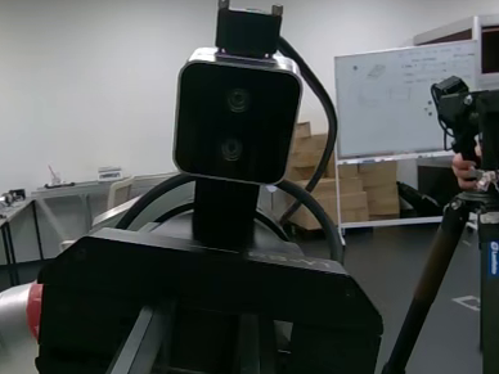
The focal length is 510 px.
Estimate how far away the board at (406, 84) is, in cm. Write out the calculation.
True span ≈ 92.3 cm
Edges: (403, 47), (412, 152)
Span in the image = √((412 - 403)² + (152 - 47)²) = 105 px
Distance from the camera = focal length × true span / span in the image = 510 × 92.3 / 105 = 448.3 cm
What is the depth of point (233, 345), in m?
0.172
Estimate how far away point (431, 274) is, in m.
1.056
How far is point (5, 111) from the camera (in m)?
4.667
